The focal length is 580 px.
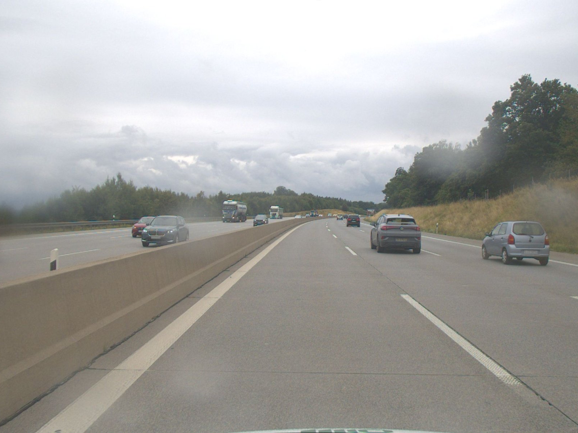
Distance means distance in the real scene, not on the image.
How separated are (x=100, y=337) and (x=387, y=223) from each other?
57.9 ft

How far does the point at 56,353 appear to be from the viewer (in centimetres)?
527

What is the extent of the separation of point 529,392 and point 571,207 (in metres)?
40.7

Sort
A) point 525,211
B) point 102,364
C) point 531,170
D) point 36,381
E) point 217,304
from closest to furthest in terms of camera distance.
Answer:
point 36,381 → point 102,364 → point 217,304 → point 525,211 → point 531,170

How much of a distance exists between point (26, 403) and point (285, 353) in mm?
2753

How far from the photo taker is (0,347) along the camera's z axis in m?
4.43

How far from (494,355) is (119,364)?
4.03m

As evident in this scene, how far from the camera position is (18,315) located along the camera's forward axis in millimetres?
4805

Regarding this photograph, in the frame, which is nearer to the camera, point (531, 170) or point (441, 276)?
point (441, 276)

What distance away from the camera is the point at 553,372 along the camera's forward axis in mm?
5777

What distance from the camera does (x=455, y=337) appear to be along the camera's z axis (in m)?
7.36

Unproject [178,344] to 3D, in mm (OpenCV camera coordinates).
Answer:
(-1288, 1424, 6888)

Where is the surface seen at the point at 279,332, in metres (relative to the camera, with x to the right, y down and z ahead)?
(-0.12, 1.43, 7.55)

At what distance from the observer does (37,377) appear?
4808mm

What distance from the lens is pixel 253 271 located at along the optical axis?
51.2 feet

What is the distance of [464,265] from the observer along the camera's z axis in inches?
724

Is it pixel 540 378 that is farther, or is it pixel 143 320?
pixel 143 320

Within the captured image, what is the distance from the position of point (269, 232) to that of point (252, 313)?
25.5 meters

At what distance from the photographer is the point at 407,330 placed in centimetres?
775

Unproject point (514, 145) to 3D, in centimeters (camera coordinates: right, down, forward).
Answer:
(2979, -888, 7563)

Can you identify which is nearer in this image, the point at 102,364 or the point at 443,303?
the point at 102,364

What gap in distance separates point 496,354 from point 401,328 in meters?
1.73

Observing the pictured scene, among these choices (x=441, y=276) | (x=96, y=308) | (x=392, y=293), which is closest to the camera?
(x=96, y=308)
